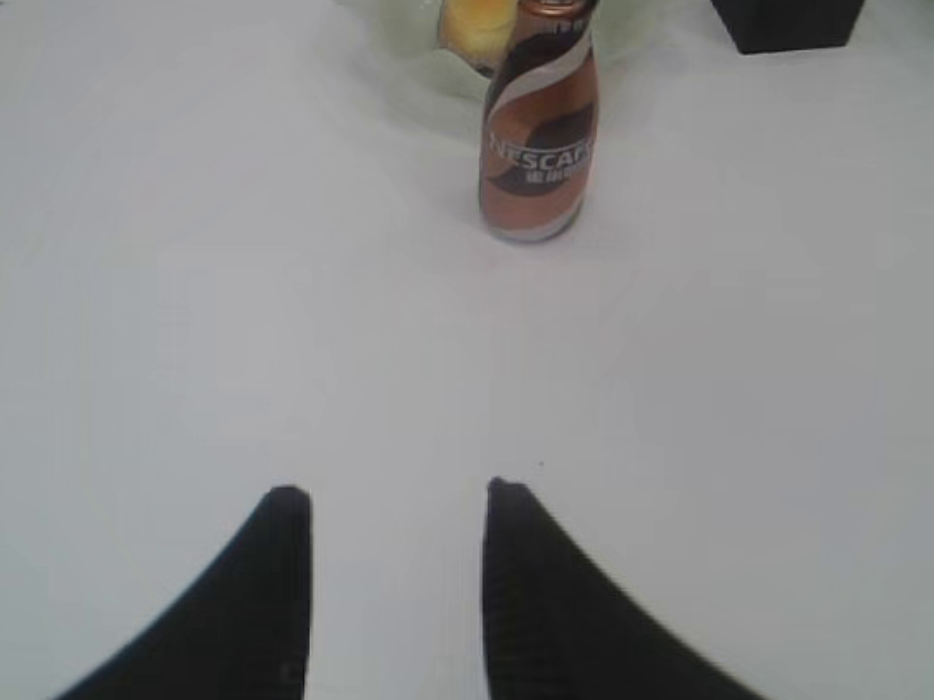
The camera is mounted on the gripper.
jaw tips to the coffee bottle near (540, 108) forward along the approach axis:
313 millimetres
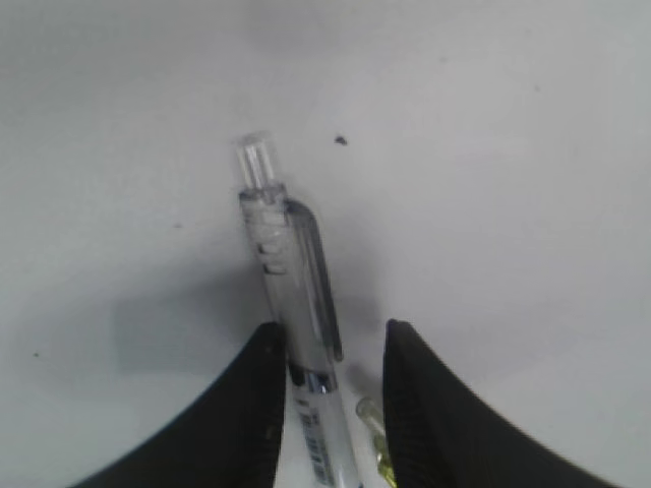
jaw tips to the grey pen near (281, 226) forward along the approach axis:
6 millimetres
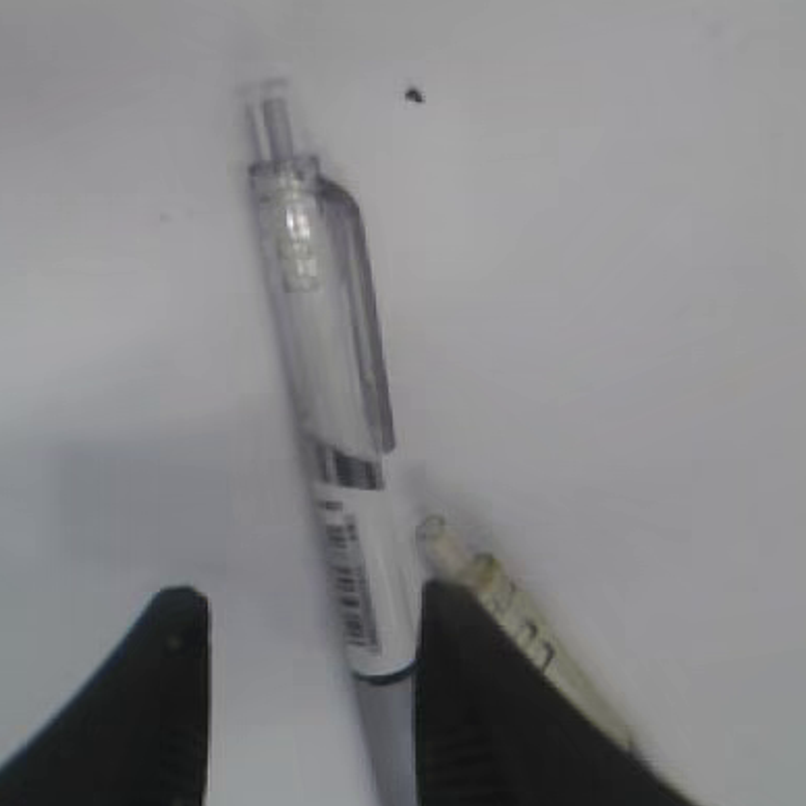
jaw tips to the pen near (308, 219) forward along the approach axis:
51 millimetres
